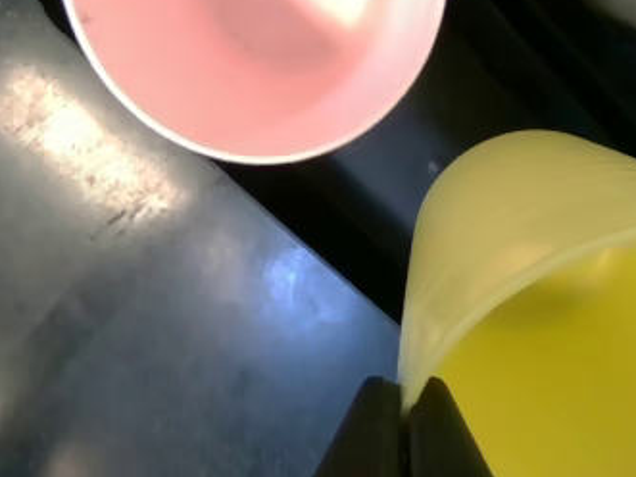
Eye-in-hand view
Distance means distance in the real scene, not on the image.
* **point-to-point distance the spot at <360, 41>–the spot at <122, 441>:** 179 millimeters
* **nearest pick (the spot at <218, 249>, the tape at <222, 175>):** no tape visible
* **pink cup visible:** yes
